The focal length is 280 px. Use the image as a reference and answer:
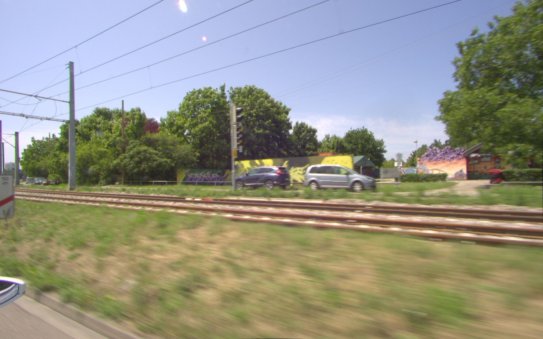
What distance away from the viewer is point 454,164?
1515 inches

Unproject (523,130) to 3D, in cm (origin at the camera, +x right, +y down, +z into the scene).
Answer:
(1590, -271, 1752)

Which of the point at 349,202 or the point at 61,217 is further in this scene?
the point at 349,202

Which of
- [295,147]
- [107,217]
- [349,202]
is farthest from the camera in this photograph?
[295,147]

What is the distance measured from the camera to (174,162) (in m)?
34.0

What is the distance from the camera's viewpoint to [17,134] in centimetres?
3817

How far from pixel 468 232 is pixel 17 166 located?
50637mm

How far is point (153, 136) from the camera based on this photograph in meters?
34.3

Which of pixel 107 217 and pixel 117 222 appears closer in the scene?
pixel 117 222

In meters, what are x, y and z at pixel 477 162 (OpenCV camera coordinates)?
(28.10, -1.66, 37.97)

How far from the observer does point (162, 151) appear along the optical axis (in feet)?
117

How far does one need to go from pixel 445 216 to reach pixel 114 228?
744 cm

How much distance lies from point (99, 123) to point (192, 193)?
4205 centimetres

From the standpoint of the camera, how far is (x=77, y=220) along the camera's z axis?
594 centimetres

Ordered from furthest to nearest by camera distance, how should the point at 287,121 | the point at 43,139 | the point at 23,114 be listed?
the point at 43,139 → the point at 287,121 → the point at 23,114

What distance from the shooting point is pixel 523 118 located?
59.0 ft

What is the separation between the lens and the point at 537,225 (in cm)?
602

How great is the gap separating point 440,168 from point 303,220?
131 ft

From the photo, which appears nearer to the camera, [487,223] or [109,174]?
[487,223]

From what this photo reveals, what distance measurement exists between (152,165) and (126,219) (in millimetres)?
28493

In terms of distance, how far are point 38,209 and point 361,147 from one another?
222ft

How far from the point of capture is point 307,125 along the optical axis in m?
51.7

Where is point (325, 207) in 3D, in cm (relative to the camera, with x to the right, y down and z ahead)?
(165, 96, 854)
